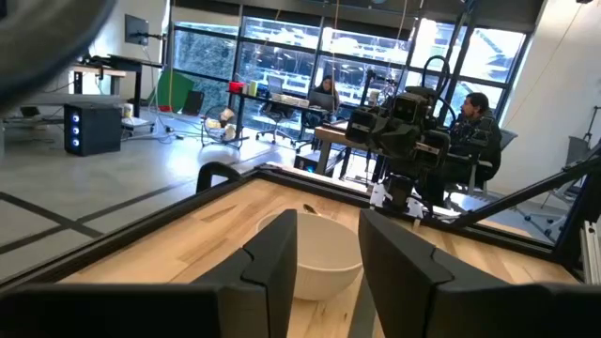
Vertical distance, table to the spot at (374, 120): 21.9 cm
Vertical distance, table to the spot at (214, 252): 0.0 cm
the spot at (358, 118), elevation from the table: 21.7 cm
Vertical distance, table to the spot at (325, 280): 4.9 cm
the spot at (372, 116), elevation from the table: 22.6 cm
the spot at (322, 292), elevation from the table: 2.9 cm
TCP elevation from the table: 21.8 cm
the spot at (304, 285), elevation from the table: 3.8 cm
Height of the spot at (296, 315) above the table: 0.0 cm
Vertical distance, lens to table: 26.5 cm
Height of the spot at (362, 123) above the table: 21.0 cm
